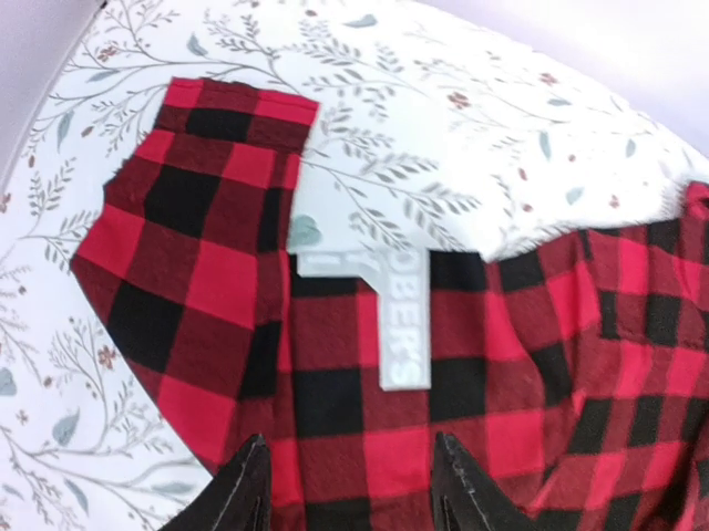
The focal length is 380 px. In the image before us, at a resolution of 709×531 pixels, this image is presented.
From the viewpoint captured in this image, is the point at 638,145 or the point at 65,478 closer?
the point at 65,478

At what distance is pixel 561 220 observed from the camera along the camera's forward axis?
22.8cm

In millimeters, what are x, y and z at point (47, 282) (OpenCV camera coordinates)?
(-190, 14, 183)

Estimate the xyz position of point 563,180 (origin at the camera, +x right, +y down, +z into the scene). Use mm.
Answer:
(150, -56, 234)

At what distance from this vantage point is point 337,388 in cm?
19.2

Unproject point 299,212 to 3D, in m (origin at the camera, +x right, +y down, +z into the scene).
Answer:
(-0.029, -0.027, 0.209)

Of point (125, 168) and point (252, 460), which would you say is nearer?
point (252, 460)

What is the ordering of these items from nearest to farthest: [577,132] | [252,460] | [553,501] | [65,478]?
1. [252,460]
2. [65,478]
3. [553,501]
4. [577,132]

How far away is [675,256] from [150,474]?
40.6 cm

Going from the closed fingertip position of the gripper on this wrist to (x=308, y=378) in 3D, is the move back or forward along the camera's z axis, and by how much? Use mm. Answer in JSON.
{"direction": "forward", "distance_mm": 98}

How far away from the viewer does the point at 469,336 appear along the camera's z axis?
20.0cm

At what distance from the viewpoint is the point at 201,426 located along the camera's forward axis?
0.169 m

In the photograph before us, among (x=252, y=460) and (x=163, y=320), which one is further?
(x=163, y=320)

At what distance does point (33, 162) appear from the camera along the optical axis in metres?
0.194

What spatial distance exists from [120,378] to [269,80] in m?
0.204

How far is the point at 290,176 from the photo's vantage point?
0.205 meters

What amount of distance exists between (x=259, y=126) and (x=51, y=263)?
15.8 cm

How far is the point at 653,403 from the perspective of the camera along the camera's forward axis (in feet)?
0.687

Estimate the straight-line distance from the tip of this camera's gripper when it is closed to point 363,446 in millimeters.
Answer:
106

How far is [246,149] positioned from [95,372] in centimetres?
15.8

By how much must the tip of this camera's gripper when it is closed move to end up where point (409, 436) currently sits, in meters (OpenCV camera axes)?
(0.032, 0.045, 0.097)

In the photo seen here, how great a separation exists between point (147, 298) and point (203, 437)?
0.078 meters

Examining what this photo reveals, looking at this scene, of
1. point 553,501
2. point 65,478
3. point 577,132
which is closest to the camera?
point 65,478

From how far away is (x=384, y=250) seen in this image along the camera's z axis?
21.0 centimetres

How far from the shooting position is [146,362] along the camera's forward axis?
171 millimetres

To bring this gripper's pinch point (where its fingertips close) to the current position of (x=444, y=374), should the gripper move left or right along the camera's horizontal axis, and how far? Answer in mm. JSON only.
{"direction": "right", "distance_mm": 51}

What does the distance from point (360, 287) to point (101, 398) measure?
0.166 m
